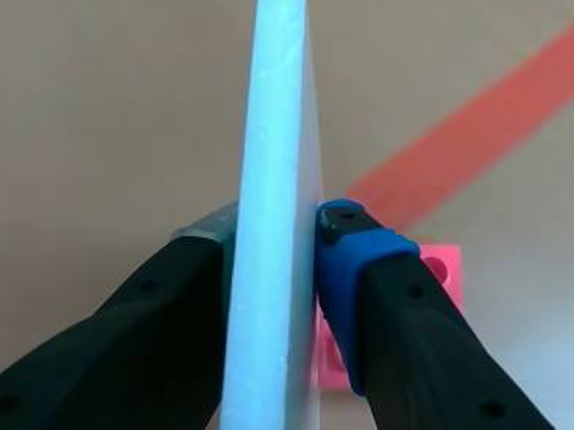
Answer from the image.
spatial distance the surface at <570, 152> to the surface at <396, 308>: 12.4 centimeters
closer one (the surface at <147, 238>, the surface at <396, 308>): The surface at <396, 308>
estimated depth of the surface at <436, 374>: 6.8 centimeters
